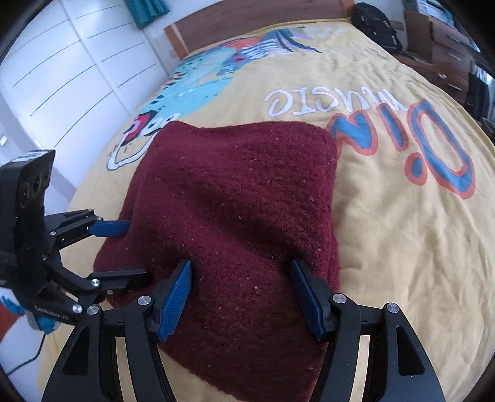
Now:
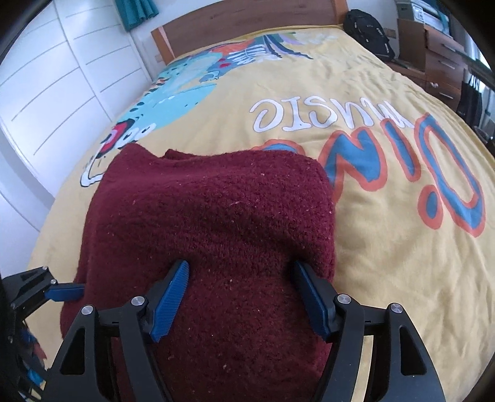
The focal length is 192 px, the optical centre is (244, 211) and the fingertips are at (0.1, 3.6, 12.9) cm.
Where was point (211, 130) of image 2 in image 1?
[232, 116]
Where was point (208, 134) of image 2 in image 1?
[230, 120]
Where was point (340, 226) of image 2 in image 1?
[338, 179]
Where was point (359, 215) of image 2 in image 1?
[353, 171]
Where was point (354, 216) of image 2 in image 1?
[350, 171]
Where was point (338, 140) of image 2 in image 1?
[338, 120]
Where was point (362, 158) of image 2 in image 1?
[357, 133]
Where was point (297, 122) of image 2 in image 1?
[305, 108]
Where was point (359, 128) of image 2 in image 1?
[357, 111]
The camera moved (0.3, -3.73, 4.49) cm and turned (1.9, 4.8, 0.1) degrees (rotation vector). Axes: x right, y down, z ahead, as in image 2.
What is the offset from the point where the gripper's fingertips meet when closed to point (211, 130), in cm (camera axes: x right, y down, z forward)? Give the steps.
Same point in image 1: (232, 116)
Lens distortion: small
Without the rotation = (232, 116) rotated by (-1.9, -4.8, -0.1) degrees = (216, 123)
Parallax in y = 123 - 130 = -7 px, too small to triangulate
Estimated depth ≈ 29.4 cm
Right of the camera ≈ -5.5 cm
Down from the camera ≈ -13.6 cm
From the fingertips = (right, down, depth) - fingertips = (-5.5, -13.6, 29.4) - (0.1, 3.6, 12.9) = (-5.6, -17.2, 16.5) cm
Between the fingers? no
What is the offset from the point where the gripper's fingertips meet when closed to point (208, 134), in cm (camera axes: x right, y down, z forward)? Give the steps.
Same point in image 1: (230, 120)
Lens distortion: small
Without the rotation = (230, 120) rotated by (-1.9, -4.8, -0.1) degrees = (214, 127)
Parallax in y = 127 - 134 = -7 px, too small to triangulate
Estimated depth ≈ 28.6 cm
Right of the camera ≈ -5.7 cm
Down from the camera ≈ -12.3 cm
From the fingertips = (right, down, depth) - fingertips = (-5.7, -12.3, 28.6) - (0.1, 3.6, 12.9) = (-5.8, -15.9, 15.7) cm
Between the fingers? no
